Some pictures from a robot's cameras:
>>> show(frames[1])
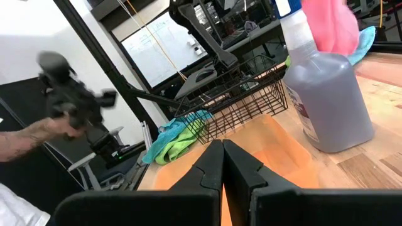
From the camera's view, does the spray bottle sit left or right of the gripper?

right

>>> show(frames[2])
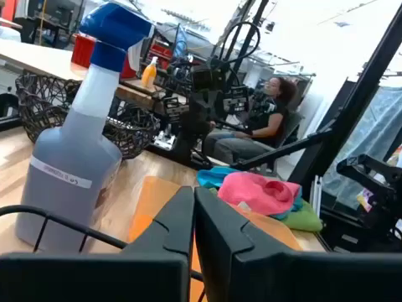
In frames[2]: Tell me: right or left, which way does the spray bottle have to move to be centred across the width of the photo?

right

